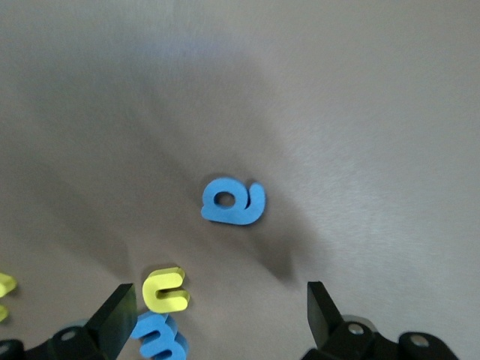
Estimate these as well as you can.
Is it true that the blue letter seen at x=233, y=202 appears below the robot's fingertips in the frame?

no

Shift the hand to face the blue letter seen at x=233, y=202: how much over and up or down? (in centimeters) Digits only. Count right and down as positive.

+0.6, -4.8

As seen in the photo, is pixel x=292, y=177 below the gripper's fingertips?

no

